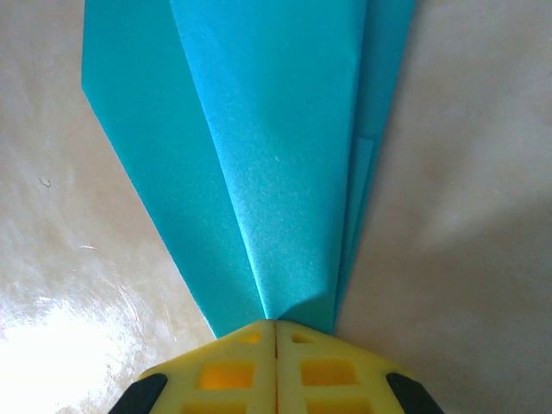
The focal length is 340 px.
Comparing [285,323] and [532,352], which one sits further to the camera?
[285,323]

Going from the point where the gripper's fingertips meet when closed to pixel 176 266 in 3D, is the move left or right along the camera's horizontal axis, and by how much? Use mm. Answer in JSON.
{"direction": "left", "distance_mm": 32}

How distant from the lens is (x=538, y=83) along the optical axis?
0.06 metres

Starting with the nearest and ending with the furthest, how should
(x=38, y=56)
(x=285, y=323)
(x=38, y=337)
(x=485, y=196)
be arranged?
(x=485, y=196), (x=285, y=323), (x=38, y=56), (x=38, y=337)

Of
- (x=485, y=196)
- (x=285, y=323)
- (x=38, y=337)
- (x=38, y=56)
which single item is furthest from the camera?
(x=38, y=337)

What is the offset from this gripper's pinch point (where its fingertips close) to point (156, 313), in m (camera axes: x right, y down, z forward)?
(-0.042, 0.000, 0.023)

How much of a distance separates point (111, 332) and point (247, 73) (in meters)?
0.11

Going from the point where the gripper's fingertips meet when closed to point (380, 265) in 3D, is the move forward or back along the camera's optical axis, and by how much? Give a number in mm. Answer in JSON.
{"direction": "back", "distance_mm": 17}

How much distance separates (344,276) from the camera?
0.264ft

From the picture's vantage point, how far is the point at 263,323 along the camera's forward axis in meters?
0.09

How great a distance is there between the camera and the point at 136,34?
0.09 meters

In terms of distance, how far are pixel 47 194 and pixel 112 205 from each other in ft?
0.13

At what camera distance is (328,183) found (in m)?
0.07

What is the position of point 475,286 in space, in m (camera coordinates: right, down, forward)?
(0.041, 0.015, 0.068)

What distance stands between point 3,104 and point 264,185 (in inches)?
5.03

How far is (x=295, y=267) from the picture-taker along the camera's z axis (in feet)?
0.27

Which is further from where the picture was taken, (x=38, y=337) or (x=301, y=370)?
(x=38, y=337)

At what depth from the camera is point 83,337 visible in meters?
0.14

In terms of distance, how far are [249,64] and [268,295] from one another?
5.6cm

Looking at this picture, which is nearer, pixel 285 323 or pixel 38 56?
pixel 285 323

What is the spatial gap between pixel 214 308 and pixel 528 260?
0.258ft

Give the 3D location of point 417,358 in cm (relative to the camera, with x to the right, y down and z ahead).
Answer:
(3.2, 3.4, 7.7)

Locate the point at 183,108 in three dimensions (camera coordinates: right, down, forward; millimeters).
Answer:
(-24, -27, 88)

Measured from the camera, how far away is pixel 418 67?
66 millimetres

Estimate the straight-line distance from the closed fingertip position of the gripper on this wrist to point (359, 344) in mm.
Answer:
22

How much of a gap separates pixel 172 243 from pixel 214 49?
0.184 ft

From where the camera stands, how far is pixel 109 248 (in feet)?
0.40
